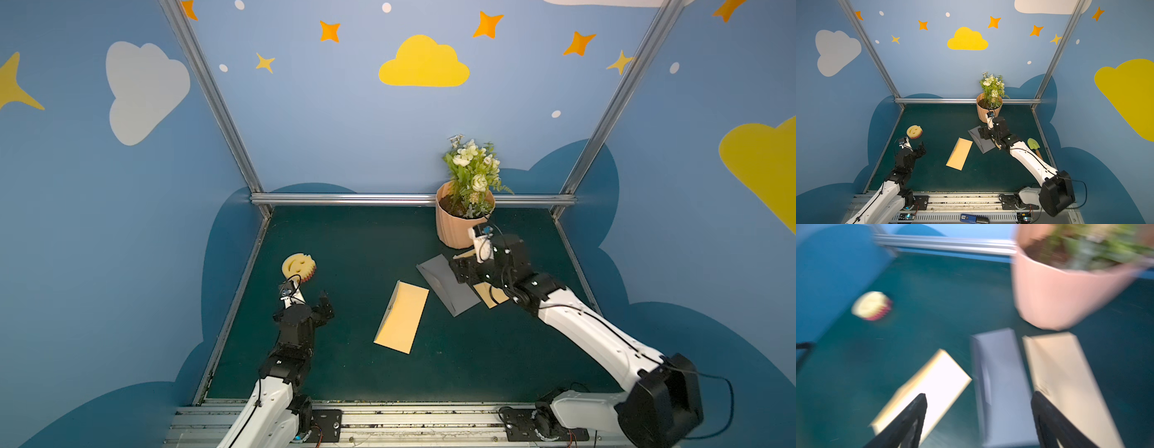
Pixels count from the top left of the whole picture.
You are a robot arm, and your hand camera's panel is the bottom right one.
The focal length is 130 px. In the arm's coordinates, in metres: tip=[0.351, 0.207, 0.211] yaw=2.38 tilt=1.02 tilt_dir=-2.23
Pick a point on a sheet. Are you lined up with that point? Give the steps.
Sheet: at (932, 388)
Spot straight below the gripper: (990, 407)
Error right in the image ≈ -0.141 m
Error up in the image ≈ 0.036 m
Image right, in the arm's axes = (cos(yaw), sin(yaw)) = (cos(2.38), sin(2.38)) = (-0.724, 0.690)
Image up, in the arm's axes = (-sin(yaw), cos(yaw)) = (-0.690, -0.724)
Move = error right × image right + error up × image up = -0.141 × (-0.724, 0.690) + 0.036 × (-0.690, -0.724) = (0.077, -0.123) m
New position = tip + move = (0.351, 0.207) + (0.077, -0.123) = (0.428, 0.084) m
Distance to move = √(0.077² + (-0.123)²) = 0.145 m
Lined up (within 0.02 m)? 0.145 ≥ 0.02, so no
